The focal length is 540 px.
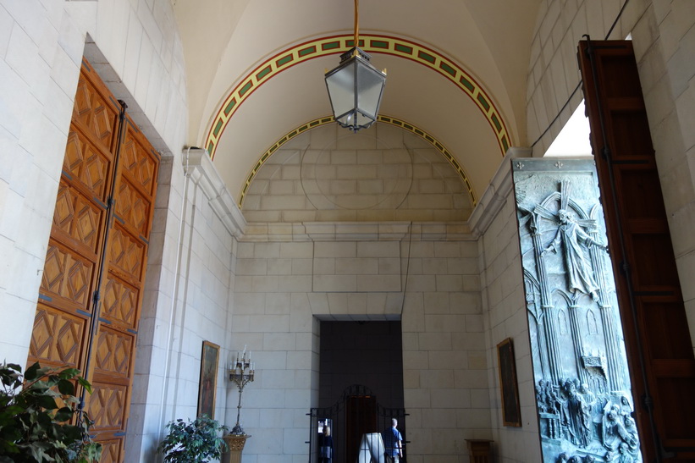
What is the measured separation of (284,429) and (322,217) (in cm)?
390

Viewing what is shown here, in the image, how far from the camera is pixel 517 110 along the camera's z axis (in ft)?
25.4

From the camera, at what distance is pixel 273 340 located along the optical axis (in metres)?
9.73

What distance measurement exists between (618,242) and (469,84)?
5.11 metres

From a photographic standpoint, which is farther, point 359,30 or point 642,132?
point 359,30

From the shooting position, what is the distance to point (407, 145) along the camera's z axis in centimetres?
1100

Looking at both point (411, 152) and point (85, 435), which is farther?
point (411, 152)

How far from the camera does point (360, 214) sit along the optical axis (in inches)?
417

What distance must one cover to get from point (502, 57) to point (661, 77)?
11.9 ft

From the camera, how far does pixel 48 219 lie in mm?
4137

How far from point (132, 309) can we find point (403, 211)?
585cm

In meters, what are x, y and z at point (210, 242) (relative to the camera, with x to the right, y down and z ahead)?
(-2.12, 0.17, 8.43)

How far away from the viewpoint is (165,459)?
232 inches

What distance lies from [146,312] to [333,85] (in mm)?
3377

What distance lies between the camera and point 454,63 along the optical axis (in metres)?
8.65

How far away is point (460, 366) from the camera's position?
9.55 m

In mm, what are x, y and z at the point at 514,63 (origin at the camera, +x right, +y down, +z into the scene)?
(2338, -2350, 7637)

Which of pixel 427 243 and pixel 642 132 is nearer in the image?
pixel 642 132

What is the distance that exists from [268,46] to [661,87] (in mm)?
5822

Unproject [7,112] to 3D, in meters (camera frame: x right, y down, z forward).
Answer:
(-2.24, -0.79, 3.59)

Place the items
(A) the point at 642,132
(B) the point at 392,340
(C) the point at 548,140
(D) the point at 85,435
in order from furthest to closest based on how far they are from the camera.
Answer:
(B) the point at 392,340 > (C) the point at 548,140 > (A) the point at 642,132 > (D) the point at 85,435

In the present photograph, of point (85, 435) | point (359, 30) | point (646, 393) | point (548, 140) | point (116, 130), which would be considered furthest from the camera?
point (359, 30)

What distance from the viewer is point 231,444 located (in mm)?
8367
